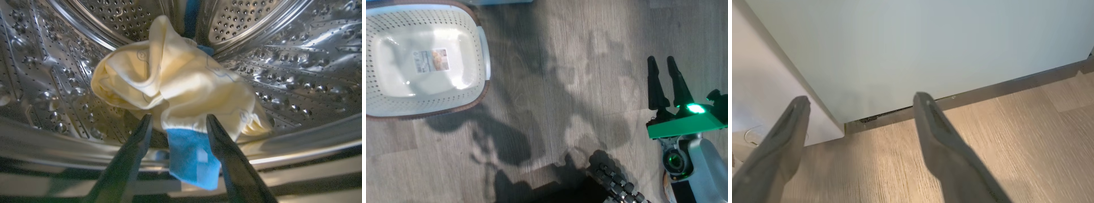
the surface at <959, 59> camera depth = 14.4 inches
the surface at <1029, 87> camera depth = 21.1 inches
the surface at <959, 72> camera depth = 15.4 inches
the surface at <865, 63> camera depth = 12.6 inches
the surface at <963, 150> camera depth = 3.3 inches
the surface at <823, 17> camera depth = 9.6 inches
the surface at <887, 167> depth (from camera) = 18.7 inches
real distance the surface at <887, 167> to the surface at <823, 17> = 12.4 inches
